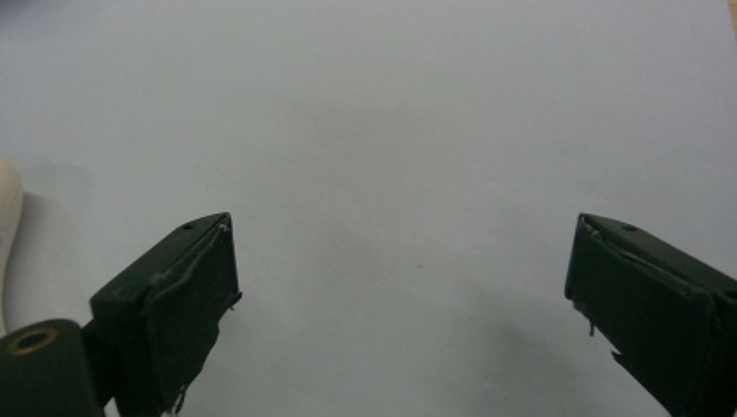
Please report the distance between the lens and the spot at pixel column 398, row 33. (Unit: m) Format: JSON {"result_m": 0.188}
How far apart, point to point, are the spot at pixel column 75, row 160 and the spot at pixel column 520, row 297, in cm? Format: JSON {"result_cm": 17.3}
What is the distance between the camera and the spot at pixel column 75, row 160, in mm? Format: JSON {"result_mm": 146}
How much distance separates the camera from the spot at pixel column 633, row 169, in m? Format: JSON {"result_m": 0.152}
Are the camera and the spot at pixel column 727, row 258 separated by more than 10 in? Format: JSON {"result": false}
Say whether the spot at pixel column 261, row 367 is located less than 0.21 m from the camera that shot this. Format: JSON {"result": true}
